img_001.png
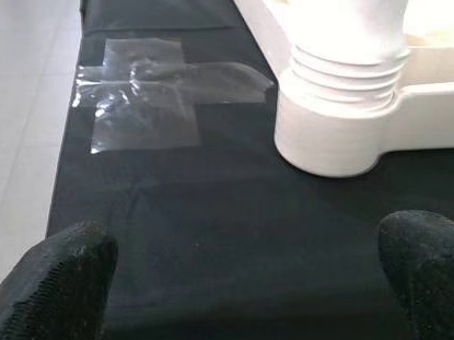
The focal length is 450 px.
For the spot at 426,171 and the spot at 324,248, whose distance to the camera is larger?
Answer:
For the spot at 426,171 versus the spot at 324,248, the deeper object is the spot at 426,171.
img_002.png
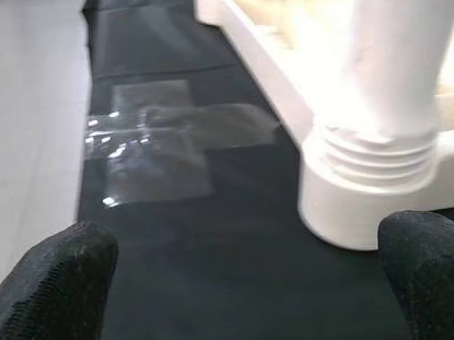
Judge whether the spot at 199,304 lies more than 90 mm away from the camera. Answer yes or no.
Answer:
yes
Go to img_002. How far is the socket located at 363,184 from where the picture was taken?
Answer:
The socket located at 363,184 appears at a camera distance of 201 mm.
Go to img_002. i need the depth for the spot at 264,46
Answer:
The camera's distance to the spot at 264,46 comes out to 334 mm.
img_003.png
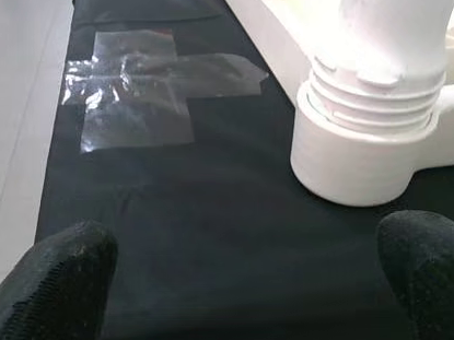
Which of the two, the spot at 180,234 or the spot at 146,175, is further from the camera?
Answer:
Of the spot at 180,234 and the spot at 146,175, the one farther from the camera is the spot at 146,175.
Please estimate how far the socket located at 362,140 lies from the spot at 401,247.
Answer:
The socket located at 362,140 and the spot at 401,247 sit about 103 mm from each other.
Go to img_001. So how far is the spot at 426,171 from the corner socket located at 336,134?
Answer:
Measured in 3D, the distance from the spot at 426,171 to the corner socket located at 336,134 is 61 mm.
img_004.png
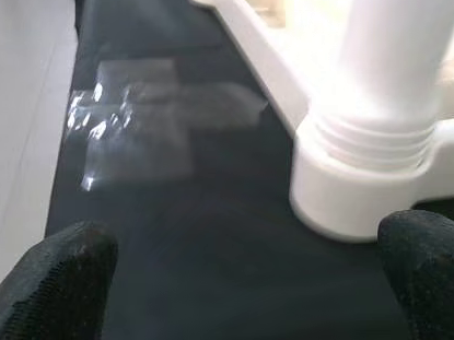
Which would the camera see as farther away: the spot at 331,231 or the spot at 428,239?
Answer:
Comparing the spot at 428,239 and the spot at 331,231, the more distant object is the spot at 331,231.
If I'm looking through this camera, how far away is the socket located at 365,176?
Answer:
As far as I can tell, the socket located at 365,176 is 189 mm from the camera.
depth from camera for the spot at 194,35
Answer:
In camera coordinates, the spot at 194,35 has a depth of 407 mm.
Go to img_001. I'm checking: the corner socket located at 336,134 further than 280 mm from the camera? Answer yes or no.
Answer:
no
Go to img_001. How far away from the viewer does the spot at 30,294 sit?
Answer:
The photo places the spot at 30,294 at a depth of 68 mm.
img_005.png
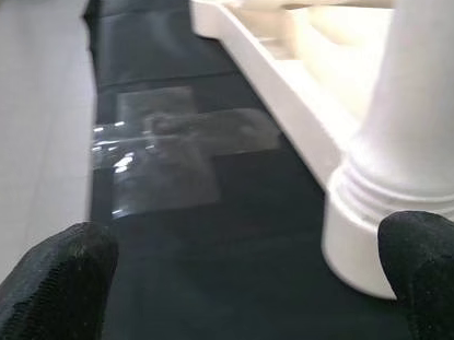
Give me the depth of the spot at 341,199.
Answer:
The range from the camera to the spot at 341,199 is 199 mm.
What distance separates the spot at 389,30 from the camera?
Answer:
The spot at 389,30 lies at roughly 167 mm from the camera.
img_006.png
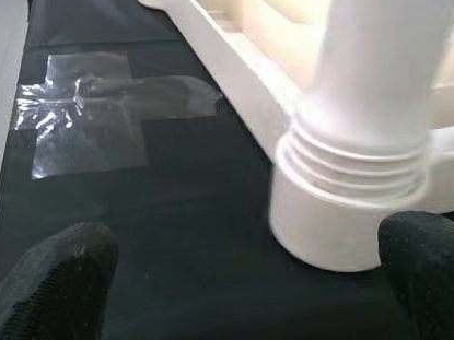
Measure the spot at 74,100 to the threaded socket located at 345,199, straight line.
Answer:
The spot at 74,100 and the threaded socket located at 345,199 sit about 202 mm from each other.
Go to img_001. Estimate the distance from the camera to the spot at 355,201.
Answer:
As far as I can tell, the spot at 355,201 is 213 mm from the camera.
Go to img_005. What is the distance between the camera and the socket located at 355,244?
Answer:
The camera is separated from the socket located at 355,244 by 194 mm.
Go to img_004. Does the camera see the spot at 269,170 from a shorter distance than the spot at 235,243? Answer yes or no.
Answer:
no
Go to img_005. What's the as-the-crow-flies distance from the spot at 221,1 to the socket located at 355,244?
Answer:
Straight-line distance, the spot at 221,1 to the socket located at 355,244: 328 mm.
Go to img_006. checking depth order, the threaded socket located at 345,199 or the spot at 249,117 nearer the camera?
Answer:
For the threaded socket located at 345,199 versus the spot at 249,117, closer to the camera is the threaded socket located at 345,199.
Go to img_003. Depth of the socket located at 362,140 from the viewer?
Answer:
The camera is separated from the socket located at 362,140 by 187 mm.
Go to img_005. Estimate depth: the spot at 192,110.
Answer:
The camera sees the spot at 192,110 at a depth of 347 mm.
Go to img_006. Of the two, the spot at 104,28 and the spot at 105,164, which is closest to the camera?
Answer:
Checking the spot at 104,28 against the spot at 105,164, the one with less depth is the spot at 105,164.
